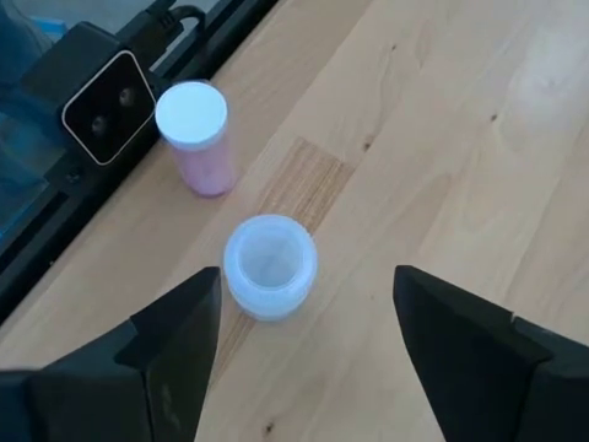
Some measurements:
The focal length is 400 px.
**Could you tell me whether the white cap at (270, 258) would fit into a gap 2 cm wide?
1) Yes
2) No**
2

